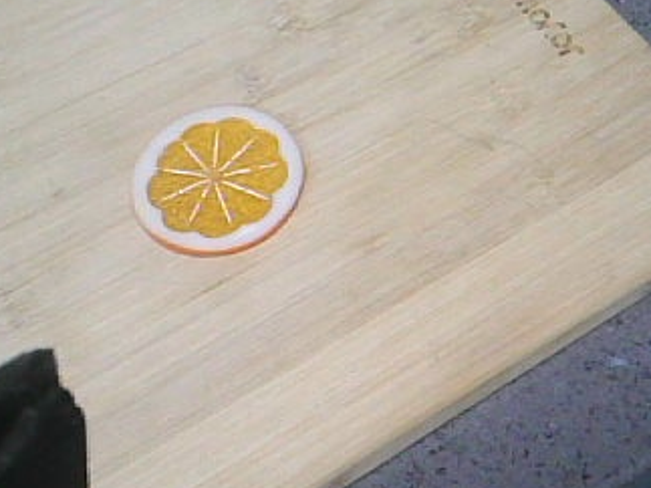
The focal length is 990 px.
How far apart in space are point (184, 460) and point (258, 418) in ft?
0.079

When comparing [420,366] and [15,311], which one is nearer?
[420,366]

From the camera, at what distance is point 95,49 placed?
1.234ft

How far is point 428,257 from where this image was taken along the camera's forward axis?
1.046ft

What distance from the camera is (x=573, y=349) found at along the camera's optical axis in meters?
0.310

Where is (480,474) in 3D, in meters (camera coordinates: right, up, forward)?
(0.047, -0.069, 0.296)

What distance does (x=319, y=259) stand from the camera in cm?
32.3

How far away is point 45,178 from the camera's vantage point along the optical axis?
0.349m

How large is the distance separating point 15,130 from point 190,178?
69 mm

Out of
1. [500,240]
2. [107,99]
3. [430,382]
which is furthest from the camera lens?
[107,99]

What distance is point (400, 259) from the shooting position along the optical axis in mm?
320

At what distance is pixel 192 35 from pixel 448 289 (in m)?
0.143

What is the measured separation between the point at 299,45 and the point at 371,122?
45 mm

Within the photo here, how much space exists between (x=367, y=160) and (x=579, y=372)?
10.1 cm

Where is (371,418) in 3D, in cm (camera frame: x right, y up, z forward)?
(1.4, -5.2, 29.5)

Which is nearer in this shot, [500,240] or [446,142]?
[500,240]

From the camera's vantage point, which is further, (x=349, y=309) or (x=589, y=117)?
(x=589, y=117)

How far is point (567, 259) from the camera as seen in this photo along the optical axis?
31.3 cm

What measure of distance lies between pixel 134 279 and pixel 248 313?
40 millimetres

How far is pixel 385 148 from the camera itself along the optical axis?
34.1 cm

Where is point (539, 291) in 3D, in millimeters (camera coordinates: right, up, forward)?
(68, -15, 309)

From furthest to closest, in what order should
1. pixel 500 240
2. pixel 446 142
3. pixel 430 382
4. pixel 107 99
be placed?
pixel 107 99, pixel 446 142, pixel 500 240, pixel 430 382

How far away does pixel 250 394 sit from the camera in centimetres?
30.3
